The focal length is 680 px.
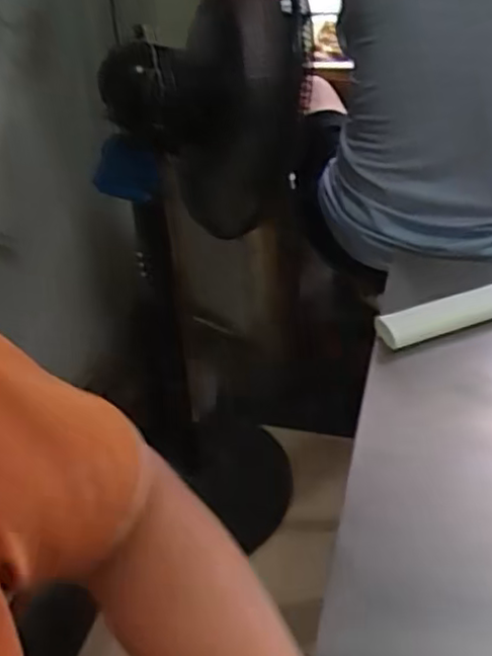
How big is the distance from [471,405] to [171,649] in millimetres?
399

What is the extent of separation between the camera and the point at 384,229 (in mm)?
1061

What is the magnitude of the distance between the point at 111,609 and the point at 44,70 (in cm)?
101.0

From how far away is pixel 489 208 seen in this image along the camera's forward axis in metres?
0.95

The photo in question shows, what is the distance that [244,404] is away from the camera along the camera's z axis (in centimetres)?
184.5

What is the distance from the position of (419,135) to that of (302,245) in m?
0.83

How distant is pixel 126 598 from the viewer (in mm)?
450

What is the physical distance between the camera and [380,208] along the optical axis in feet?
3.42

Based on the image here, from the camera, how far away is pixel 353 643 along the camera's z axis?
0.52 meters

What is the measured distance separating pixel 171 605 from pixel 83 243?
41.52 inches

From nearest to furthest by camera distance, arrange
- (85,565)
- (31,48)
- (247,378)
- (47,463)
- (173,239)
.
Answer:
(47,463) < (85,565) < (31,48) < (173,239) < (247,378)

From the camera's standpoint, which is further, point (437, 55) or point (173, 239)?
point (173, 239)

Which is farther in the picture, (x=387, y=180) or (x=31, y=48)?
(x=31, y=48)

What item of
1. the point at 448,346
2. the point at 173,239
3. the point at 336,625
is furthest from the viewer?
the point at 173,239

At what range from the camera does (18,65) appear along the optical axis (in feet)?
3.82

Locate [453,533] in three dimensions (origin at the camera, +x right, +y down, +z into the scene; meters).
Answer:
(0.177, 0.174, 0.587)

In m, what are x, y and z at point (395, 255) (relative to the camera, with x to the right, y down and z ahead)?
(0.240, -0.116, 1.074)

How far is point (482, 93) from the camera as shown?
0.87 metres

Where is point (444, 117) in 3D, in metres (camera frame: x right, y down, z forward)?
(0.273, -0.288, 0.903)

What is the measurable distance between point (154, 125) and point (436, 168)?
41.0 cm

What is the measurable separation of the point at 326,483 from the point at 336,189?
2.364 ft

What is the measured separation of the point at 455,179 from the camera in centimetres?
94.3

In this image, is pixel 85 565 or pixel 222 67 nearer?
pixel 85 565
